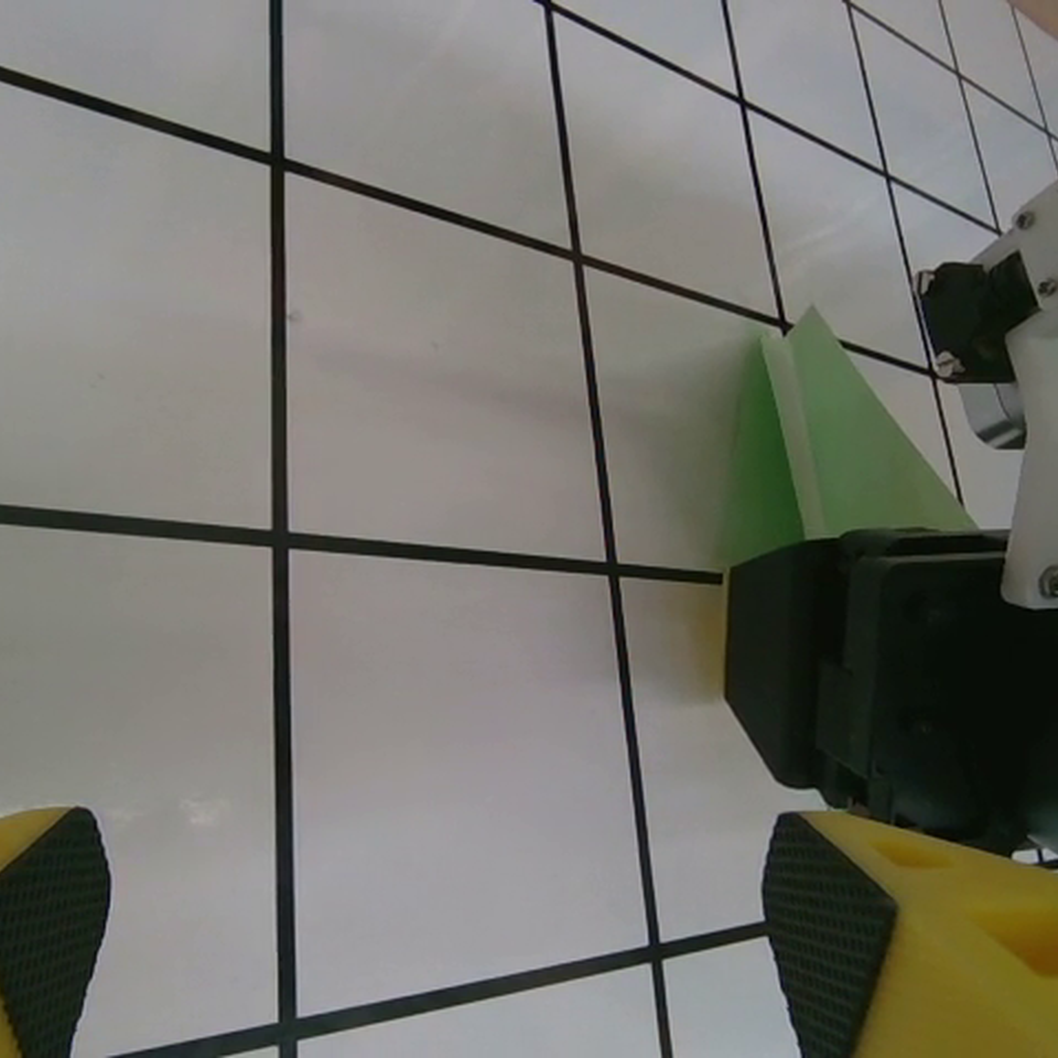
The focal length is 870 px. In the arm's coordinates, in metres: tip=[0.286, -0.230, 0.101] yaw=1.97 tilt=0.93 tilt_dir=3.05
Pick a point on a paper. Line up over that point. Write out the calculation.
Paper: pixel (825, 430)
Going straight down, the gripper lands at: (175, 839)
Gap right in the picture: about 0.214 m
Gap up in the picture: about 0.135 m
Picture right, in the arm's axes = (cos(yaw), sin(yaw)) = (cos(1.97), sin(1.97)) = (-0.389, 0.921)
Picture up, in the arm's axes = (-sin(yaw), cos(yaw)) = (-0.921, -0.389)
Move = gap right * picture right + gap up * picture up = 0.214 * (-0.389, 0.921) + 0.135 * (-0.921, -0.389) = (-0.208, 0.145) m
Target = tip + move = (0.286, -0.230) + (-0.208, 0.145) = (0.078, -0.085) m
Length of the move = sqrt((-0.208)^2 + 0.145^2) = 0.254 m
Lined up before moving (within 0.02 m)? 0.254 >= 0.02, so no
